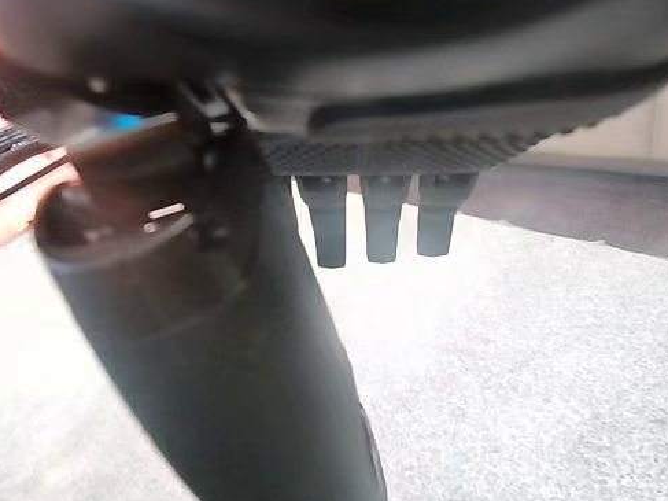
Q1. What is the depth value of point (176, 2)? Tell me briefly.
A1. Around 50 millimeters.

Q2. Please compute the straight-line distance between point (435, 489) and point (364, 468). Tell me briefly.
A2. I get 439 millimeters.

Q3. depth from camera for point (277, 220)
Tell me briefly.
A3. Roughly 68 millimeters.

Q4. What depth does the camera see point (425, 358) at? Tell me briefly.
A4. Somewhere near 606 millimeters.

Q5. How far is point (435, 489) from me, looking through this camera? Tell me briefly.
A5. Around 451 millimeters.

